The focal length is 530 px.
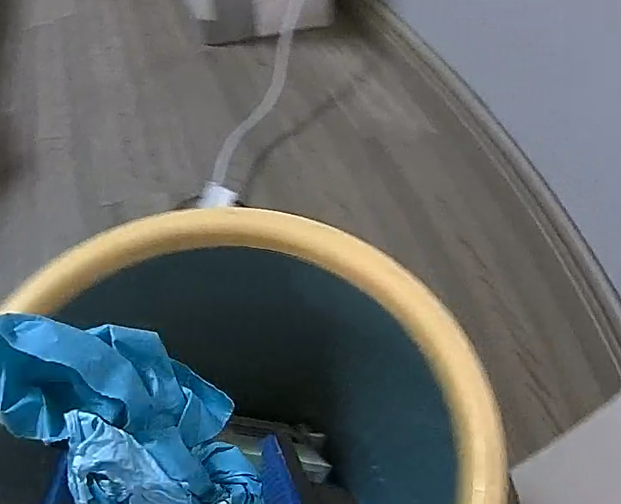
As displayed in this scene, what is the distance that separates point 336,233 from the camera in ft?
0.89

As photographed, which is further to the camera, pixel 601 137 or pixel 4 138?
pixel 4 138

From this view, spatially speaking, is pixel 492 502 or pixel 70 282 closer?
pixel 492 502

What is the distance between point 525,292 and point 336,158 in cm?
29.0

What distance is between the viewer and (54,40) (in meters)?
0.90

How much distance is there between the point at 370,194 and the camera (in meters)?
0.65

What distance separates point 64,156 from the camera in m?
0.69

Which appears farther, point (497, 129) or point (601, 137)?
point (497, 129)

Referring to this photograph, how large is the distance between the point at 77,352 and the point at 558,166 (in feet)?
1.86

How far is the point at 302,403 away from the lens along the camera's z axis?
0.39 metres

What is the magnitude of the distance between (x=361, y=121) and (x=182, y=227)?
0.52 metres

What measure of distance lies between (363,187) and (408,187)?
0.06m

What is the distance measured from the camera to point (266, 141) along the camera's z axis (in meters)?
0.70

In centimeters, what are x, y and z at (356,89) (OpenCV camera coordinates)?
(7.9, -24.5, 78.0)

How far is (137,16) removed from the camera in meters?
0.93

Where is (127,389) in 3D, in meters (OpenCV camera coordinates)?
(-0.035, 0.027, 0.096)

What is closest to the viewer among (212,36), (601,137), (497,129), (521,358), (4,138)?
(601,137)

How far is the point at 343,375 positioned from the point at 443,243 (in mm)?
323

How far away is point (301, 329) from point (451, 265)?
324 millimetres

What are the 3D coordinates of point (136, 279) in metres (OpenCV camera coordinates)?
(-0.092, 0.014, 0.269)

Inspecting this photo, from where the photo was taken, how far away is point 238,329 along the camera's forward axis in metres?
0.32

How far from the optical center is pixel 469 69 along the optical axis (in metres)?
0.65

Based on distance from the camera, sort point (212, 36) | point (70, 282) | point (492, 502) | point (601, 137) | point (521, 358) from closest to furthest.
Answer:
point (492, 502)
point (70, 282)
point (601, 137)
point (521, 358)
point (212, 36)
